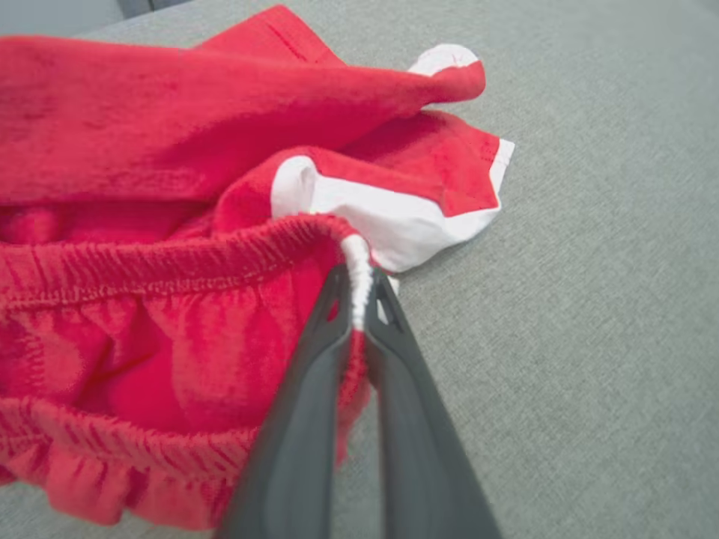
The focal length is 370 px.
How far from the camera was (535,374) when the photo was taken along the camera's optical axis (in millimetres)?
162

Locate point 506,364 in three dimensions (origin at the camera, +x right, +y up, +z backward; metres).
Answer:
(0.064, -0.041, -0.161)

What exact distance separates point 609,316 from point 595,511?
8.6 cm

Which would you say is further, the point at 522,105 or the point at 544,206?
the point at 522,105

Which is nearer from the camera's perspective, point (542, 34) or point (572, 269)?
point (572, 269)

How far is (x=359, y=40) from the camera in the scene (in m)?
0.242

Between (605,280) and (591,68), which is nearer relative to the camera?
(605,280)

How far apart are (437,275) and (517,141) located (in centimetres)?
10.7

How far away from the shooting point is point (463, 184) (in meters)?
0.181

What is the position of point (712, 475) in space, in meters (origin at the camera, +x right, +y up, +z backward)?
(0.164, -0.096, -0.166)

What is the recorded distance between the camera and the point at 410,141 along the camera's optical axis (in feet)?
0.610

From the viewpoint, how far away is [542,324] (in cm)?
17.1

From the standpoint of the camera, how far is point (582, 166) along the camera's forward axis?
21.5 centimetres

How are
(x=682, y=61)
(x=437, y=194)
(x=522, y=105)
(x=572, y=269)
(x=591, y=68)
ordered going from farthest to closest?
(x=682, y=61)
(x=591, y=68)
(x=522, y=105)
(x=572, y=269)
(x=437, y=194)

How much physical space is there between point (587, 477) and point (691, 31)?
1.315 feet

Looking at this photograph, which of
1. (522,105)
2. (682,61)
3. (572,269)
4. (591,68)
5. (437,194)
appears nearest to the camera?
(437,194)

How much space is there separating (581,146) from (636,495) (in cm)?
18.6

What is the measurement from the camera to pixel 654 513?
0.505 feet

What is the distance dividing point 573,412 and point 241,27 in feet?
0.820

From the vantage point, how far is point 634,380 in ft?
0.559

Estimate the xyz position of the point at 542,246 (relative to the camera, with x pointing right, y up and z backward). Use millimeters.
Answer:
(93, 12, -188)

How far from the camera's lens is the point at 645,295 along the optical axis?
0.188m

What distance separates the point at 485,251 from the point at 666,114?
0.196m
